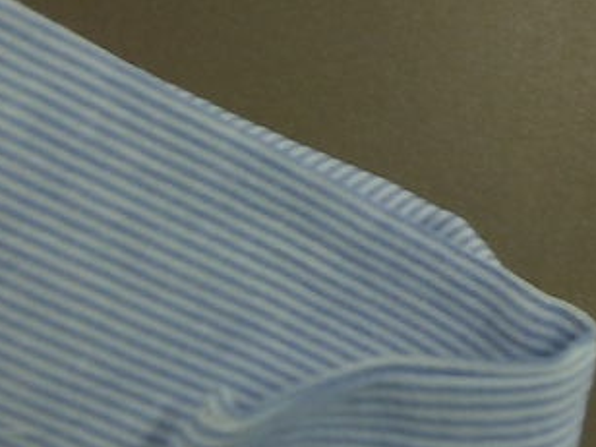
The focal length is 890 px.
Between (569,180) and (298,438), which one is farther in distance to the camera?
(569,180)

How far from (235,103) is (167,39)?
0.67 inches

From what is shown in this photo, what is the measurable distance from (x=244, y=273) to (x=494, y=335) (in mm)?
45

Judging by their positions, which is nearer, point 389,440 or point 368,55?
point 389,440

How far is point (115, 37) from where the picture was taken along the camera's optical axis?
0.558 feet

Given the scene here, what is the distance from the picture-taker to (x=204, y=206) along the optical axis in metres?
0.155

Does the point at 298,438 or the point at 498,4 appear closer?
the point at 298,438

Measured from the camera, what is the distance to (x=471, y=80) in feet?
0.576

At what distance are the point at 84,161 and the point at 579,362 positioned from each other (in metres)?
0.090

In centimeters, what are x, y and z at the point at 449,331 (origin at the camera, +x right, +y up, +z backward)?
(2.7, -1.9, -15.8)

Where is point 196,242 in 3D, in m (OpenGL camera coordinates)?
(-0.017, -0.003, -0.155)

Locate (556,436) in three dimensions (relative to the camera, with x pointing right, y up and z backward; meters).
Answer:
(0.044, -0.036, -0.149)

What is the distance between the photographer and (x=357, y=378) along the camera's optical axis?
15.0 cm

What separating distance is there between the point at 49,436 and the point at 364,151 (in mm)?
74

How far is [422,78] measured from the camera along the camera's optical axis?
17.5 cm

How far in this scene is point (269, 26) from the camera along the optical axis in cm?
17.3

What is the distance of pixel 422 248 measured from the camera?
15.7 centimetres

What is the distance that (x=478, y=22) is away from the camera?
0.176 m

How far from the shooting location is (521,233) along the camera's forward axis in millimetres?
175
